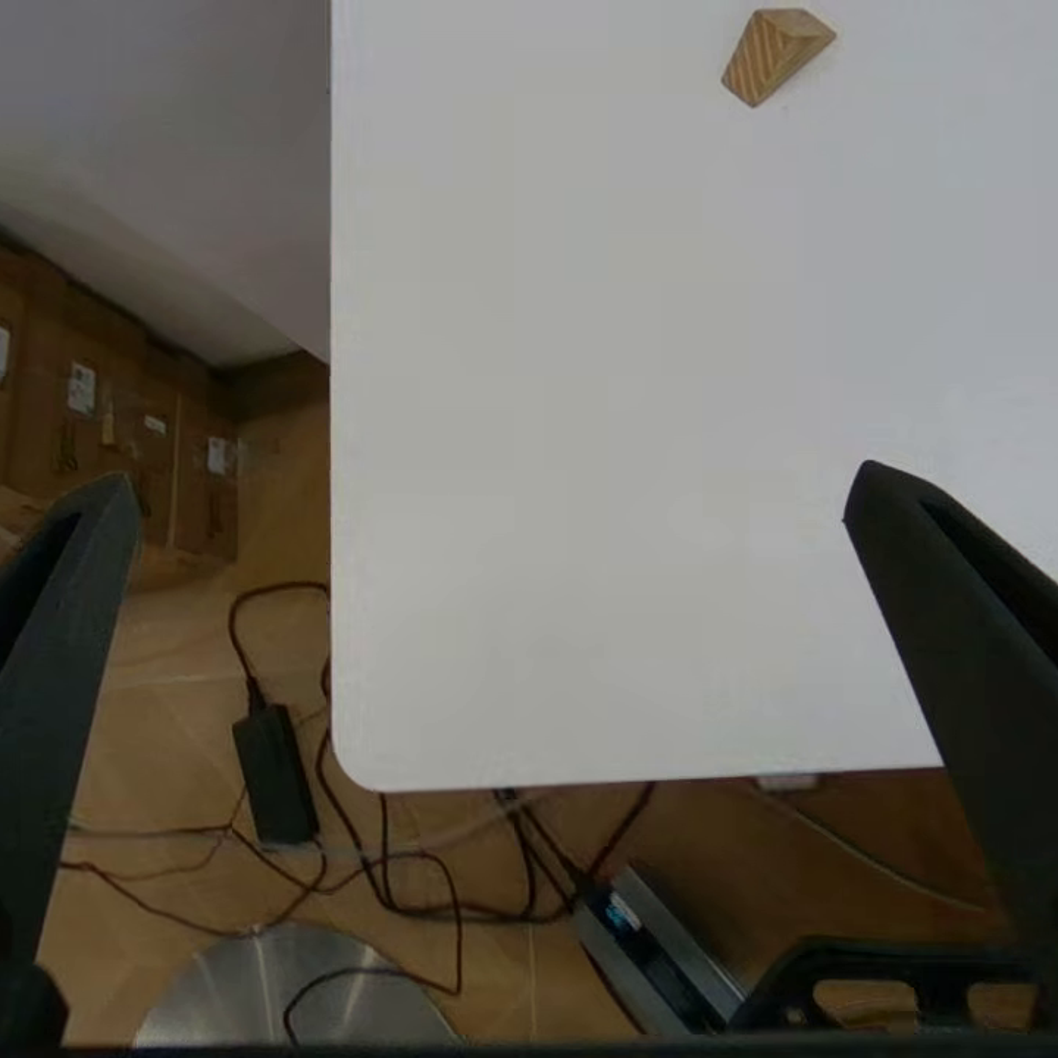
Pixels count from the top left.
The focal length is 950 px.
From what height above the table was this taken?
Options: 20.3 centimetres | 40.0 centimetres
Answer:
40.0 centimetres
